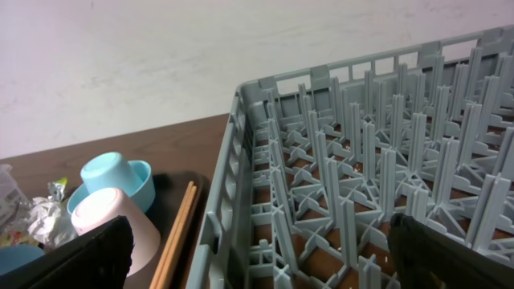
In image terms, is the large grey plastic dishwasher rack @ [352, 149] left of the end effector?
no
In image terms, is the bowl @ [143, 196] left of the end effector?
yes
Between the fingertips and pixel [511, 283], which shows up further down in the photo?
pixel [511, 283]
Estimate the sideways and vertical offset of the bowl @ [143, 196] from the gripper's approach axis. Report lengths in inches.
6.0 inches left, then 5.6 inches down
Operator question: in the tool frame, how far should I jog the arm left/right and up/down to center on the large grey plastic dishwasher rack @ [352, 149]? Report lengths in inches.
5.5 inches right, then 3.7 inches down
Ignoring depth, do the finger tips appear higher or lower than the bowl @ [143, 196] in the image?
lower
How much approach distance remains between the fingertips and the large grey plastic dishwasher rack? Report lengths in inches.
10.5 inches
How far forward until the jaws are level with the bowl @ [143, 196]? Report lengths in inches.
8.6 inches
